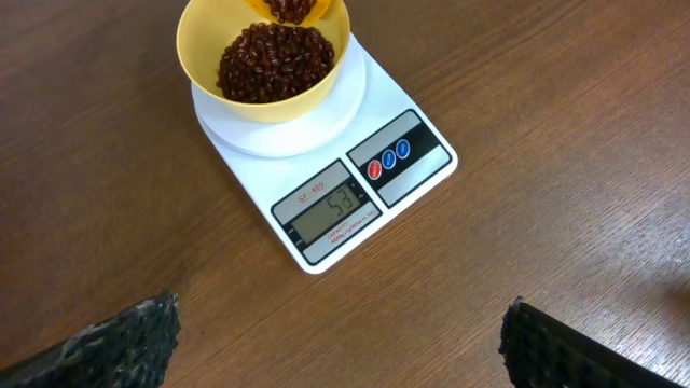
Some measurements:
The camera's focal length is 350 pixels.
The picture puts the display at (339,204) at a depth of 27.1 cm.
The gap between the jaw tips and the white scale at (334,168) is about 18.9 cm.
The side of the gripper that the pale-yellow bowl at (214,19) is on is the left.
